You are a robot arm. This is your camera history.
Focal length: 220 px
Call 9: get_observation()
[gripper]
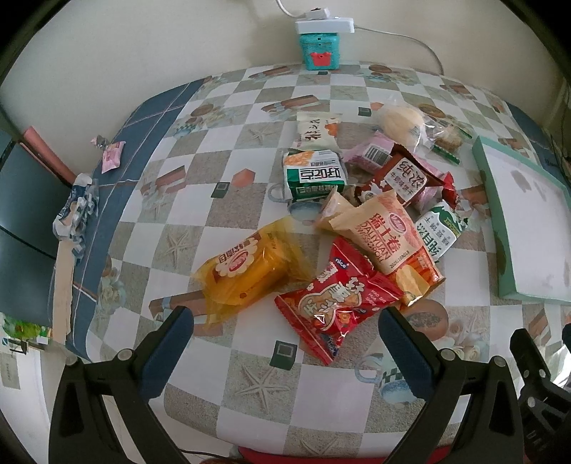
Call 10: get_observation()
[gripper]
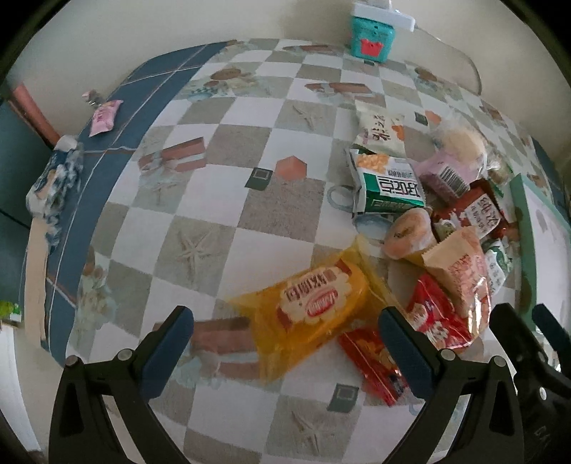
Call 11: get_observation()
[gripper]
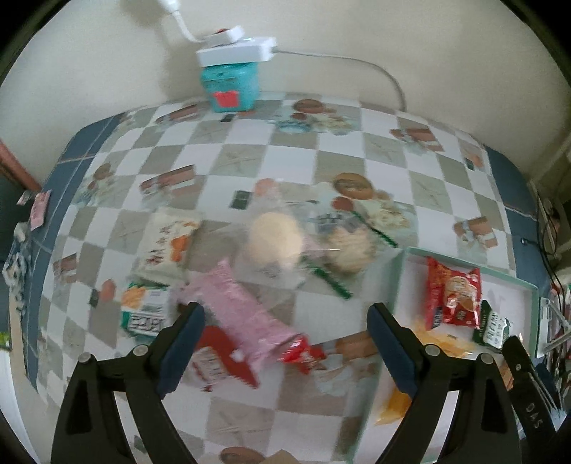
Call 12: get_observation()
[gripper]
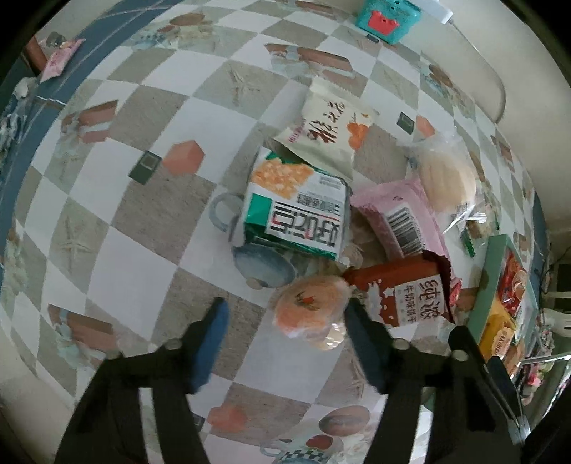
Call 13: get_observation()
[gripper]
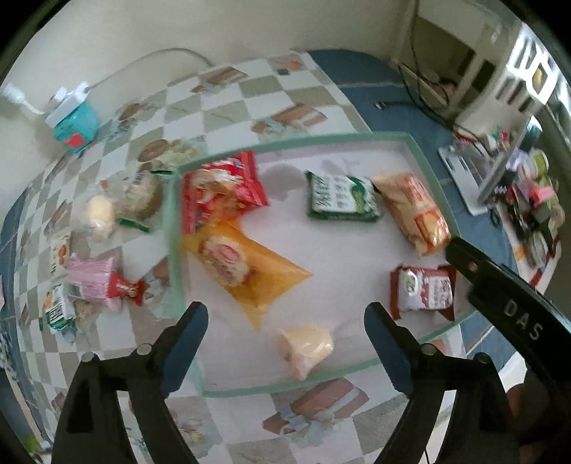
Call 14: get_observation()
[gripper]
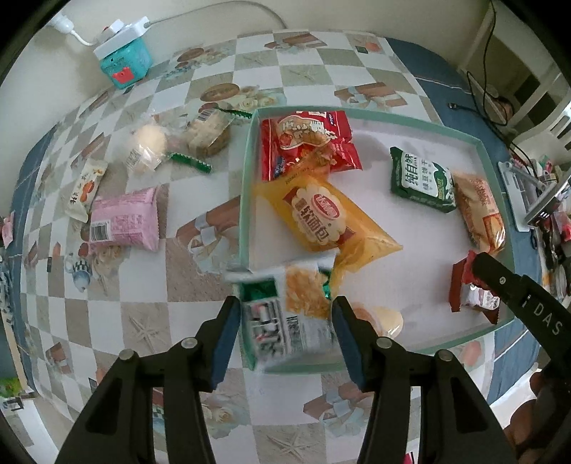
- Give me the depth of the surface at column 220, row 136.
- Estimated at 189mm.
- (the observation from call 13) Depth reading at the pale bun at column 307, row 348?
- Around 151mm.
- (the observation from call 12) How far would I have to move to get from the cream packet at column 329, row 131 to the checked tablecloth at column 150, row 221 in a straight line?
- That's roughly 139mm.
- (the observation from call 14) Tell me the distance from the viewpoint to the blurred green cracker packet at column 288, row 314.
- The depth is 126mm.
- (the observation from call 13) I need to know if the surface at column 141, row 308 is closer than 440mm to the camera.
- yes
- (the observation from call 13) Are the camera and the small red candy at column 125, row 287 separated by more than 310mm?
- no
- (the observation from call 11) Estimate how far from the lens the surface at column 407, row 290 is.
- Roughly 200mm.
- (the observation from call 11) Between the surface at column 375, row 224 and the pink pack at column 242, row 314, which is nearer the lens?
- The pink pack at column 242, row 314 is nearer.
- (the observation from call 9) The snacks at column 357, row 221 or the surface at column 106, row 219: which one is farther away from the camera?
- The surface at column 106, row 219.
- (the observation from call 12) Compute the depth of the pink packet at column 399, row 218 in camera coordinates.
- The pink packet at column 399, row 218 sits about 128mm away.
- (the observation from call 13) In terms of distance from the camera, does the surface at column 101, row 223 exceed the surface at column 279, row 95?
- no
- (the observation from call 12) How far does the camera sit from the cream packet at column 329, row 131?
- The depth is 137mm.
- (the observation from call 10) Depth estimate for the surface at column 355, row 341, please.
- It's roughly 142mm from the lens.
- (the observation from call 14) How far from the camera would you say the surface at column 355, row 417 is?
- It's roughly 147mm from the lens.
